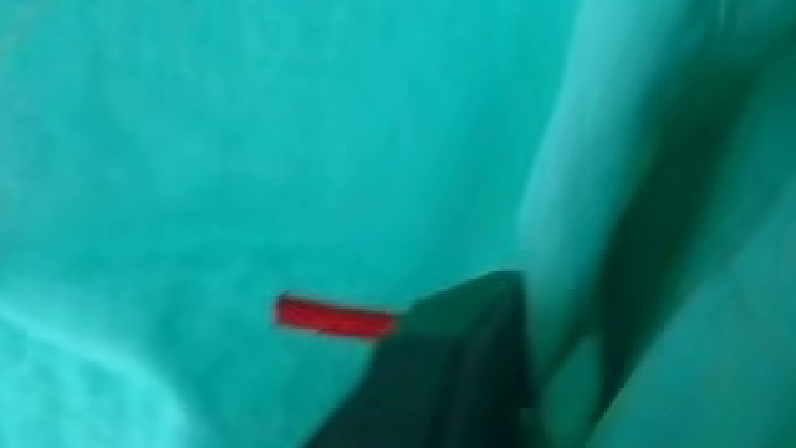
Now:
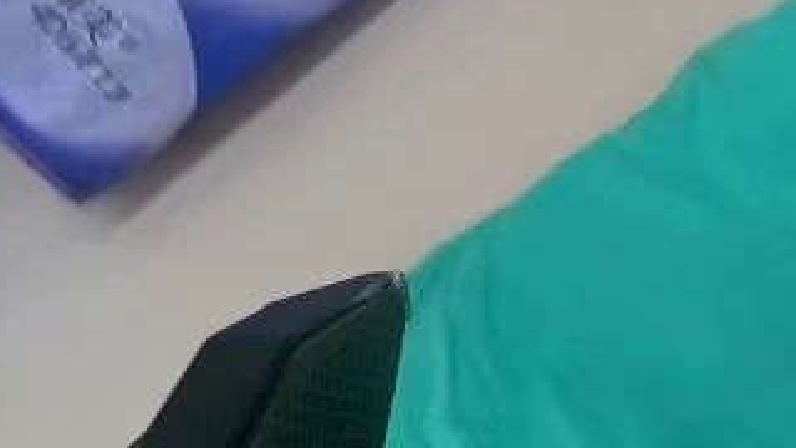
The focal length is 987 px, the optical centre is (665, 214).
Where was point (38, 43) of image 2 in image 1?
out of view
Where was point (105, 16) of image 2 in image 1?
out of view
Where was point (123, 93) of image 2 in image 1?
out of view
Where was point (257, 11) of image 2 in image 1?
out of view
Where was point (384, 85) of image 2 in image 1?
out of view
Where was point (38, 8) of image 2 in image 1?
out of view
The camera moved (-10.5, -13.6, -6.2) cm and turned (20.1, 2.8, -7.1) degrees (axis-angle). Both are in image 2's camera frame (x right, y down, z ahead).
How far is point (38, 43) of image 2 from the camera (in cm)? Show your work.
Same point in image 1: out of view, so can't triangulate
Depth ~ 39.4 cm
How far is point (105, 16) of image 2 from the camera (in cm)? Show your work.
Same point in image 1: out of view, so can't triangulate
Depth ~ 40.7 cm
